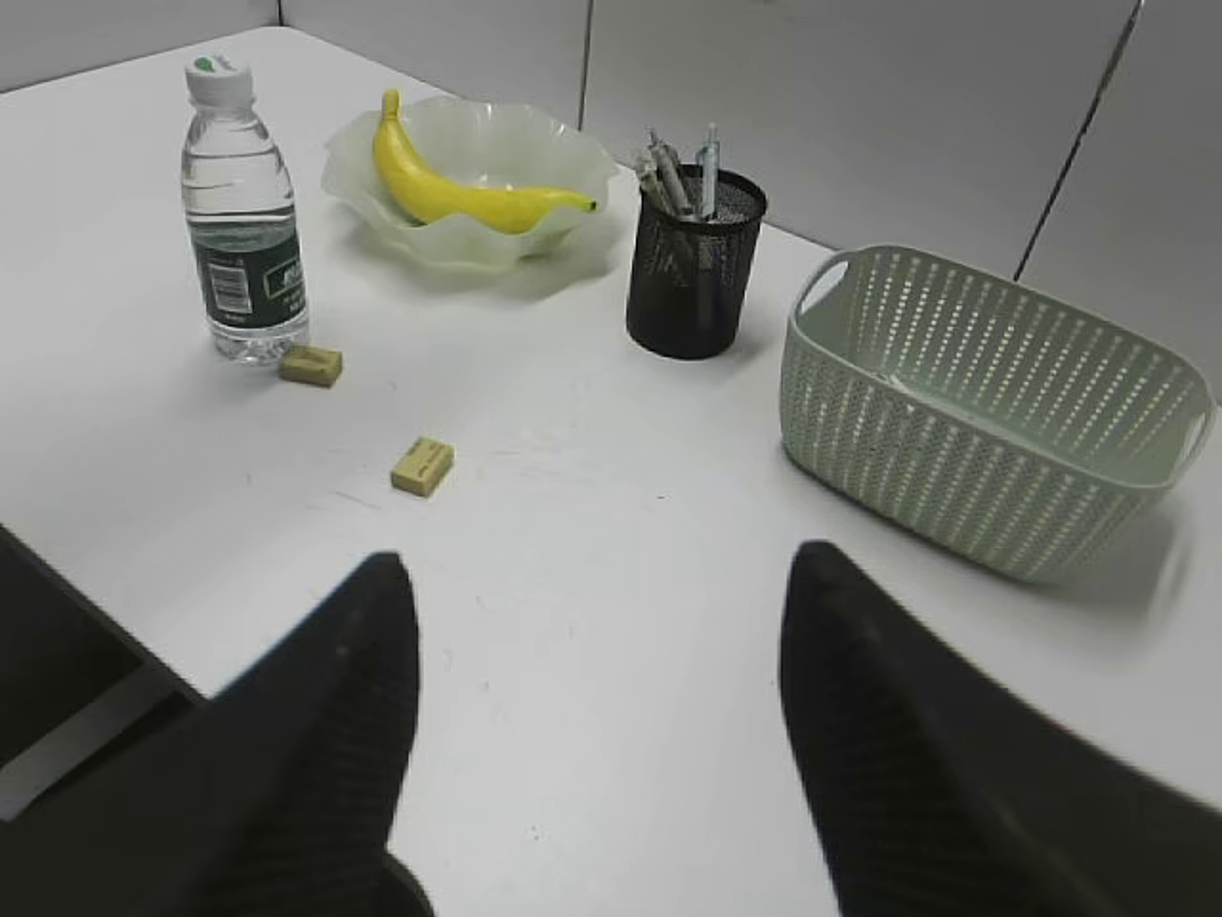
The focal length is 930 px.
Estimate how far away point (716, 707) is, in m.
0.42
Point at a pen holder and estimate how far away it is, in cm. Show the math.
Location: (690, 262)
Edge pixels: (635, 255), (749, 271)
Span in pixels = sqrt((749 - 635)^2 + (271 - 255)^2) = 115 px
Real span: about 7.3 cm
Depth = focal length * real span / span in pixels = 930 * 7.3 / 115 = 59.0 cm
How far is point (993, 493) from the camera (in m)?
0.46
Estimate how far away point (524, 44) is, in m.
0.85
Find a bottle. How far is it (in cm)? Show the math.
Location: (239, 209)
Edge pixels: (209, 56), (270, 362)
Span in pixels = sqrt((270 - 209)^2 + (362 - 56)^2) = 312 px
Real span: about 17.1 cm
Depth = focal length * real span / span in pixels = 930 * 17.1 / 312 = 51.0 cm
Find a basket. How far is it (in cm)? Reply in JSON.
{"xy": [1028, 463], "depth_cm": 44.0}
